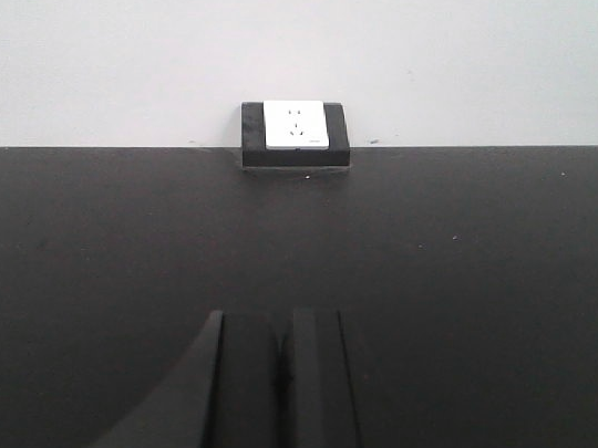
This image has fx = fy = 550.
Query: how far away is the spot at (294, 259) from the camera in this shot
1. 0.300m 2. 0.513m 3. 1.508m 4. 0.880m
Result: 2
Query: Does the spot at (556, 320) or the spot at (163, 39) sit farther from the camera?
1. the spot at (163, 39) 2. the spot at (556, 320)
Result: 1
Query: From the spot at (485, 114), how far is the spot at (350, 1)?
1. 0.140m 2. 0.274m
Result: 2
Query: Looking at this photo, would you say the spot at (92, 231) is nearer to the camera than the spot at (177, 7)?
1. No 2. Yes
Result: 2
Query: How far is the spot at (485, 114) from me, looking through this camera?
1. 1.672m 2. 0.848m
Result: 2
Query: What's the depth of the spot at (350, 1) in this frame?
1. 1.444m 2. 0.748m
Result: 2
